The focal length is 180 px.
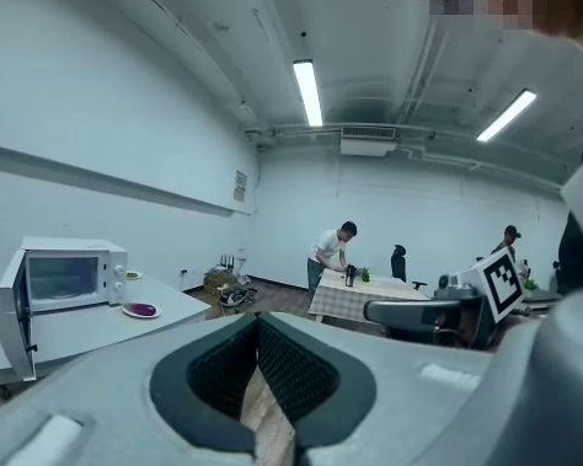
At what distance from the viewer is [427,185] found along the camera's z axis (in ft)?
10.98

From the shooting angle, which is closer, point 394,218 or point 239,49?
point 239,49

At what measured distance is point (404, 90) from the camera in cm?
220.6

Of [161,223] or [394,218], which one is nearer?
[161,223]

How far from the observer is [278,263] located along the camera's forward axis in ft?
12.88

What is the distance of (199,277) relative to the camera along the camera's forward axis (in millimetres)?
2796

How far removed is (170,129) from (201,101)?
2.488 feet

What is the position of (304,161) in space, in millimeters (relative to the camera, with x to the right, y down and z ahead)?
(310, -1556, 3917)

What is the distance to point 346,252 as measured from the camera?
366.3cm

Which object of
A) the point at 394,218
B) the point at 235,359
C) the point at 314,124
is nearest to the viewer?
the point at 235,359

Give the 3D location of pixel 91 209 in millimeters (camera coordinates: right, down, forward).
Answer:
(-1772, -183, 1085)

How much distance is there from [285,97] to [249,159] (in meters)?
1.47

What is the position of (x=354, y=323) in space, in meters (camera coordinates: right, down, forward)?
(0.886, 1.239, 2.419)

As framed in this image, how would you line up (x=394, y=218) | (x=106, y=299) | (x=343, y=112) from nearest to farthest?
(x=106, y=299) → (x=343, y=112) → (x=394, y=218)

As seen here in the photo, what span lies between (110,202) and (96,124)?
29.26 inches

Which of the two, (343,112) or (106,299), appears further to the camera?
(343,112)

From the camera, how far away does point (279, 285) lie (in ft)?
12.85

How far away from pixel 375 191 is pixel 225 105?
319.7 centimetres

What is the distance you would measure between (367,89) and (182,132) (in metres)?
2.73

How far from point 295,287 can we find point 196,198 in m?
2.61

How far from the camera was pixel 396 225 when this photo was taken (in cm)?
347.9

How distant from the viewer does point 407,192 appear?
344.0 centimetres

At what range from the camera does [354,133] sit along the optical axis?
2.91 metres
